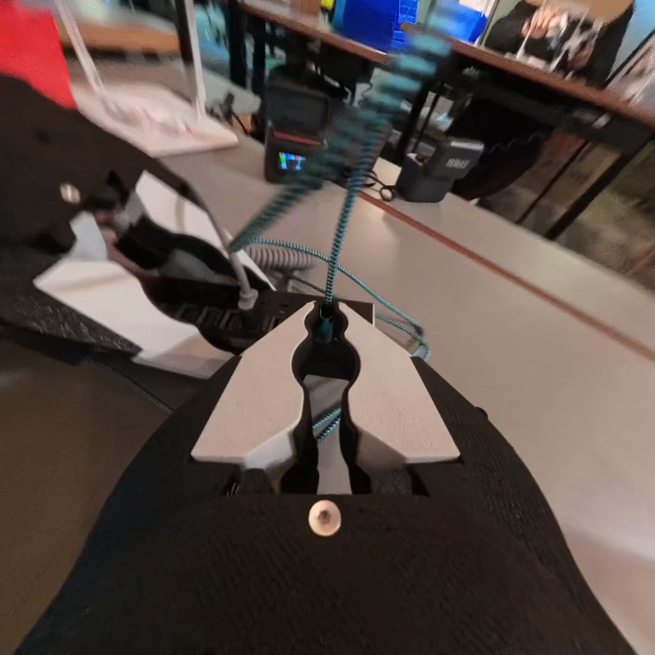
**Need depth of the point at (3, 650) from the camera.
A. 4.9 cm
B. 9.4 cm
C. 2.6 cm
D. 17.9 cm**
B

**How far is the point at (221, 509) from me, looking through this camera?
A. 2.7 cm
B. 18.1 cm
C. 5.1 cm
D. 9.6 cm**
C

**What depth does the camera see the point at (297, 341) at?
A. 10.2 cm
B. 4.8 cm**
A

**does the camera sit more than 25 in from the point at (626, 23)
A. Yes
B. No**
A

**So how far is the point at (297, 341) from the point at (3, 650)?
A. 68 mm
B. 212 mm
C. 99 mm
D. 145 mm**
D

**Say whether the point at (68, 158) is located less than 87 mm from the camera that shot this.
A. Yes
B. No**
B

